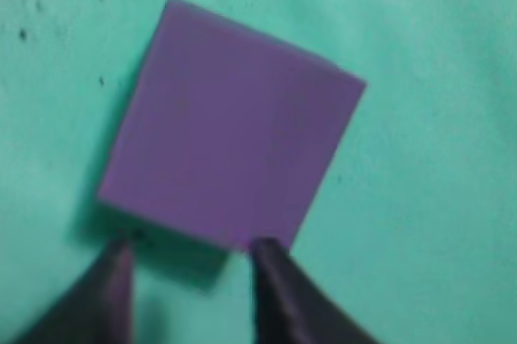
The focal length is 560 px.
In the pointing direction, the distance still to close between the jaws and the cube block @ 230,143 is 3.5 cm.
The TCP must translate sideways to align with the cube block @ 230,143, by 1.2 cm right.
